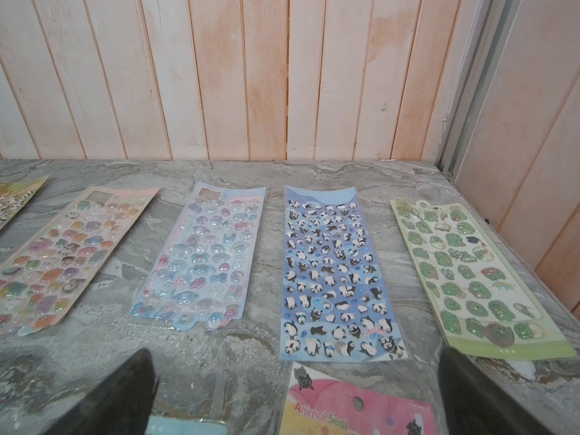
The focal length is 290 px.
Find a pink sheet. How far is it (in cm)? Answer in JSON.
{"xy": [358, 420], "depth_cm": 18.5}
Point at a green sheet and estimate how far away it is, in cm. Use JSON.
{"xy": [478, 277], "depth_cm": 27.9}
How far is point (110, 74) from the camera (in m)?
0.445
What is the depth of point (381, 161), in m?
0.505
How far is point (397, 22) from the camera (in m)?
0.408
